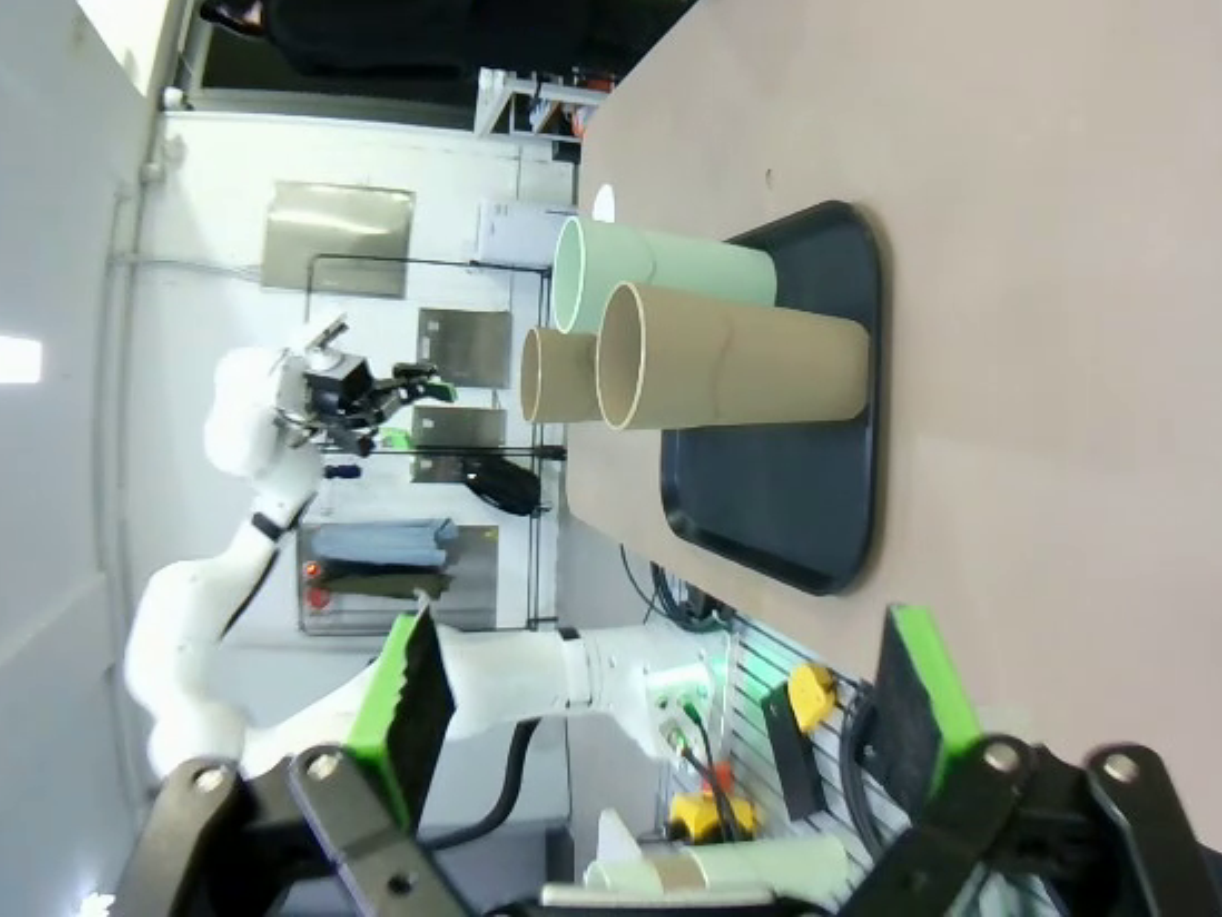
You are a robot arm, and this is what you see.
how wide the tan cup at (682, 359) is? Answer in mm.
69
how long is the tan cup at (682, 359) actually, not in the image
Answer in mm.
168
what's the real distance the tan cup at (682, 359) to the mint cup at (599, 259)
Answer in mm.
146
